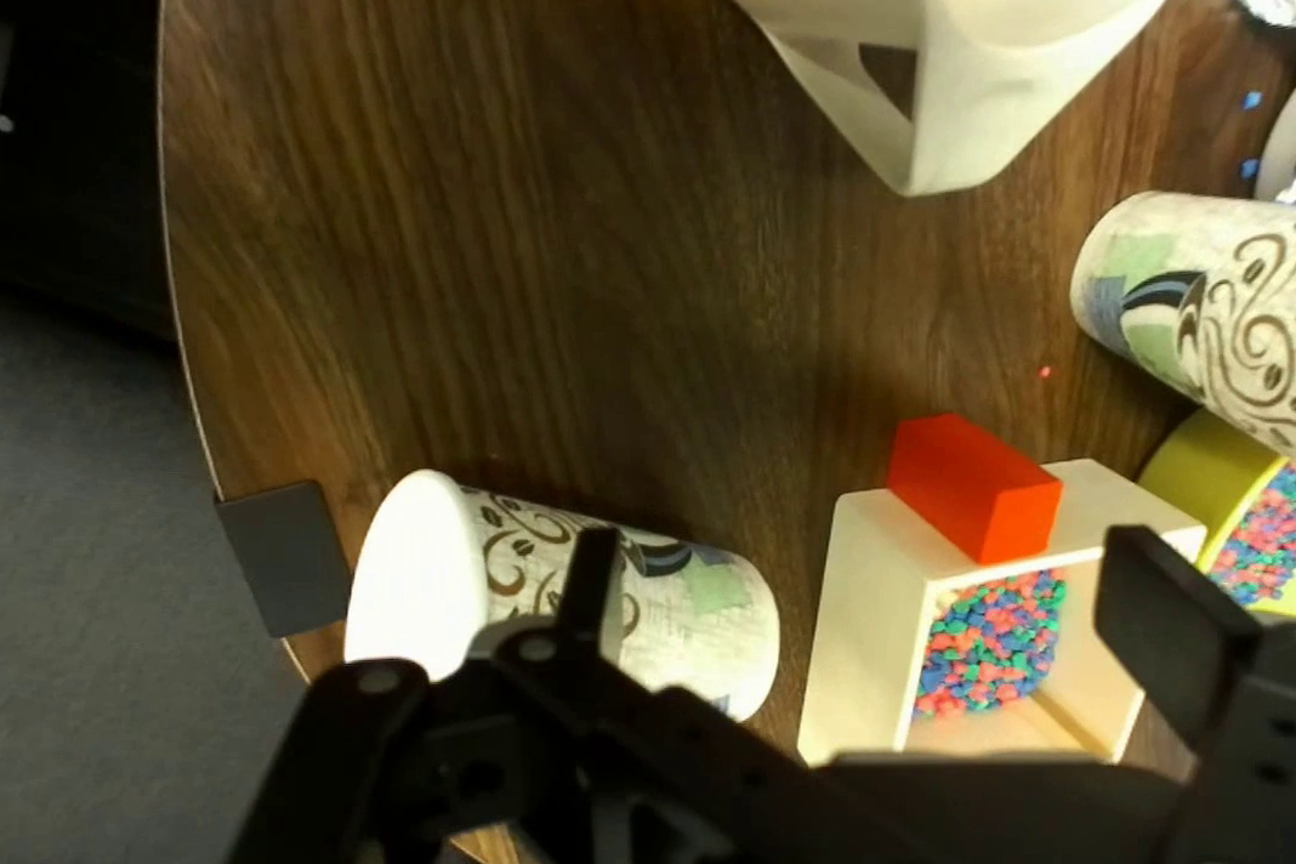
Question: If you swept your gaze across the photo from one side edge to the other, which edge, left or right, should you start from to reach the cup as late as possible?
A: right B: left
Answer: B

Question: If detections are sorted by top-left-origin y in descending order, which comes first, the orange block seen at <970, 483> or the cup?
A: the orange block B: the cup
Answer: A

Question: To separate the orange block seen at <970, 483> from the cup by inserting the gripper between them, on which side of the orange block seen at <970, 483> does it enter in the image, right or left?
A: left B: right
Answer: B

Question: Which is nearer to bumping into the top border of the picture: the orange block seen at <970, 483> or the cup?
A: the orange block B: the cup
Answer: B

